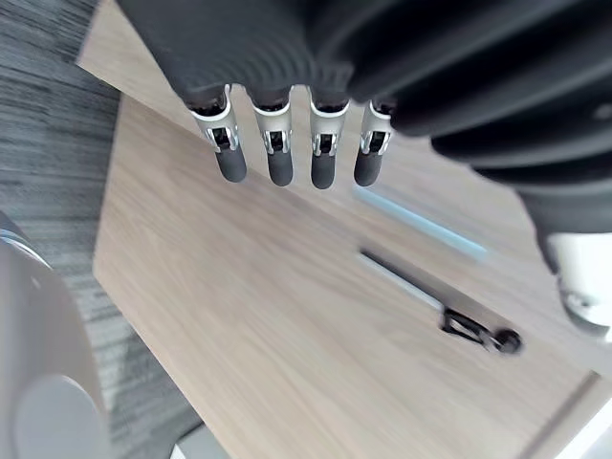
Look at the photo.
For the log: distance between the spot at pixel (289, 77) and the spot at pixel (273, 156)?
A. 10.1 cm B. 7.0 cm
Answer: A.
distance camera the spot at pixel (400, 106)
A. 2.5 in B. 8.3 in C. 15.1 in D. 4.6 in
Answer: A.
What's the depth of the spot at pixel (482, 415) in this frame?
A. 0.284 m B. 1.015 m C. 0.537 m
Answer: A.
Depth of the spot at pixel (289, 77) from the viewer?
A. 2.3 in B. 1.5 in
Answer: A.
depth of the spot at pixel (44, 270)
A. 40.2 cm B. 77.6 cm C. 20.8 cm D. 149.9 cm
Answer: C.
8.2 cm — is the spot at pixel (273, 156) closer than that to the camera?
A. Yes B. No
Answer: B.
